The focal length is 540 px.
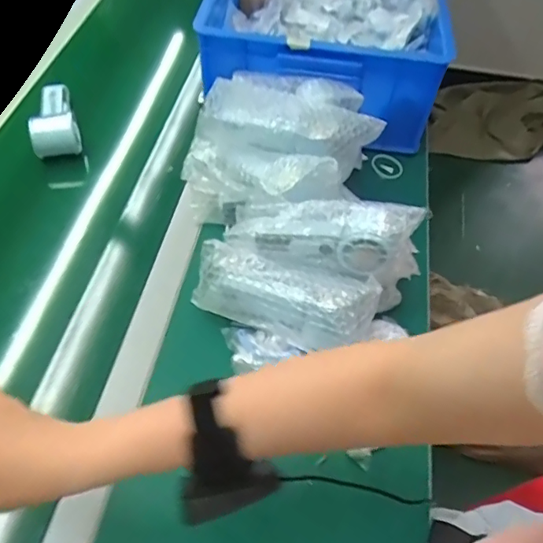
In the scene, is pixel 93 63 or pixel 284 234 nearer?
pixel 284 234

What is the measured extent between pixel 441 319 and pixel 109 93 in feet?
3.35

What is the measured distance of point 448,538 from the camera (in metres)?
0.43

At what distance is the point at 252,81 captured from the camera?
2.275ft

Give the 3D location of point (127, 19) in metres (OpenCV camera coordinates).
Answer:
(-0.349, -0.612, 1.312)

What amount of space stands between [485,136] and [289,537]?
6.350 feet

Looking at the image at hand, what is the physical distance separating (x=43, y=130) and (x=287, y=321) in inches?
17.81

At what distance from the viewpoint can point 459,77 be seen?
2.21 meters

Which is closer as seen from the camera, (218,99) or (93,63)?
(218,99)

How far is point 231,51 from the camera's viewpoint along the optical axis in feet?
2.30

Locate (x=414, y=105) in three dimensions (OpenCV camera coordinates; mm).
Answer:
(198, -229, 748)

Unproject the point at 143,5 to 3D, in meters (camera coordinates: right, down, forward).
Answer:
(-0.305, -0.635, 1.288)

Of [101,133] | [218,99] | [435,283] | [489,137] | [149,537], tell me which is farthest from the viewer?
[489,137]

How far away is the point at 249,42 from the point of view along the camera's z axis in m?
0.70

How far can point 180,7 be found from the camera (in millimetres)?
1265

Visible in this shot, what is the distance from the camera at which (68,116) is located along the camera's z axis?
0.75m

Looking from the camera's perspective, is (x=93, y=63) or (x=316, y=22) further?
(x=93, y=63)

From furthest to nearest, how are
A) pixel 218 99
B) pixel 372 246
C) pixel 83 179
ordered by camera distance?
1. pixel 83 179
2. pixel 218 99
3. pixel 372 246

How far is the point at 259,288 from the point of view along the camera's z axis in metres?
0.55

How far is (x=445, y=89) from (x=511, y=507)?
2057 mm

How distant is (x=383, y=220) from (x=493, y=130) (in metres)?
1.76

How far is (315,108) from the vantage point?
655 millimetres

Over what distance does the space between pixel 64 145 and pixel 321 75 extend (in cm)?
36.9
